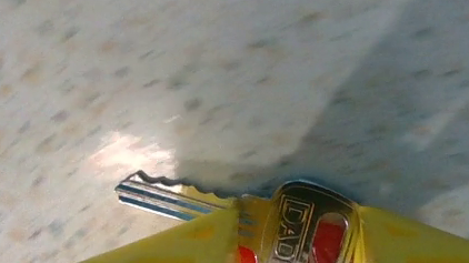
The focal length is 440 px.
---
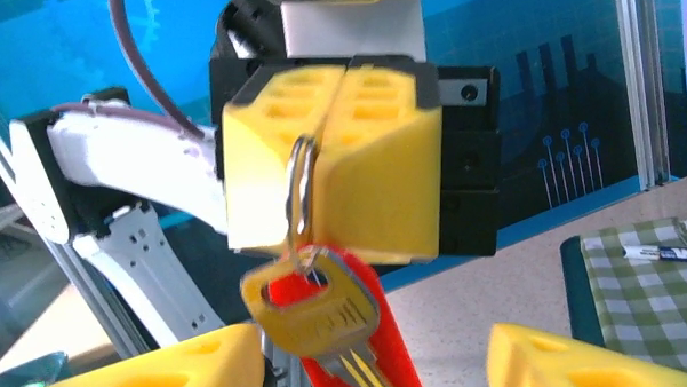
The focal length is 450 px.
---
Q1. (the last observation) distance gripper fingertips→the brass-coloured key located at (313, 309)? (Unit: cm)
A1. 2.6 cm.

